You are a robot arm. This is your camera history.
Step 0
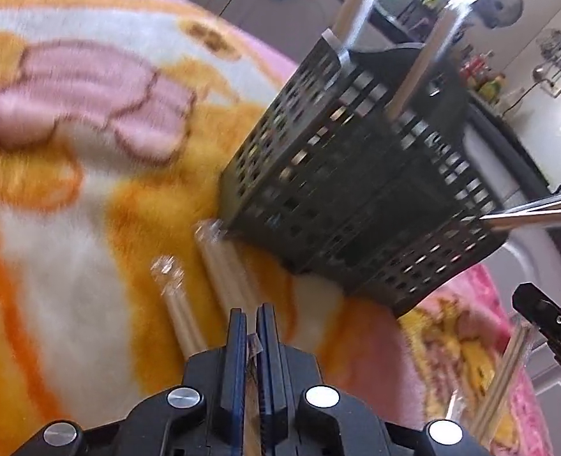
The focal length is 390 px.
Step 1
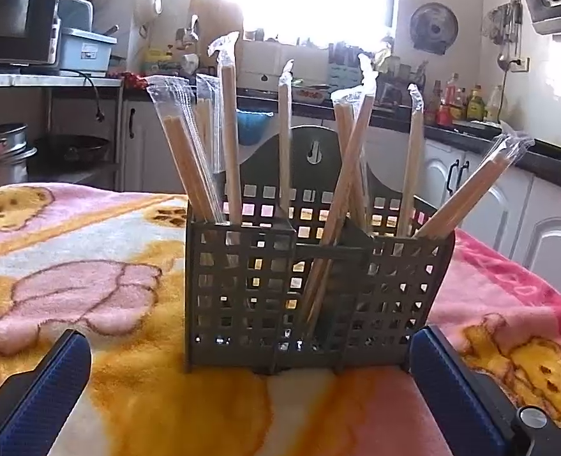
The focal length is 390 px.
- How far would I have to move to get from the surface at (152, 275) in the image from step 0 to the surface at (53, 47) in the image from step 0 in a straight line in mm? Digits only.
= 198
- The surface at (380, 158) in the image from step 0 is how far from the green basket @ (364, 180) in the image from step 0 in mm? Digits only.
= 16
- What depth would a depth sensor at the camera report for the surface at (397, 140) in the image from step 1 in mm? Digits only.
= 1587
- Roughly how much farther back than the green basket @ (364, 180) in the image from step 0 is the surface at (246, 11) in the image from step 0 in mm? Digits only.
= 1144
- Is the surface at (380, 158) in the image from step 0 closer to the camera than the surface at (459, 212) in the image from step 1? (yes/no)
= Yes
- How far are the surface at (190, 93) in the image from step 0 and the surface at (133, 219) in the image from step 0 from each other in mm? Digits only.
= 165
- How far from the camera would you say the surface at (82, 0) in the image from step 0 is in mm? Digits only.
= 312
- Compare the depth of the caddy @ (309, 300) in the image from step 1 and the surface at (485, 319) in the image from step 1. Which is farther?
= surface at (485, 319) in the image from step 1
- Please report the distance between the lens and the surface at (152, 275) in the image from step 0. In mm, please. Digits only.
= 179
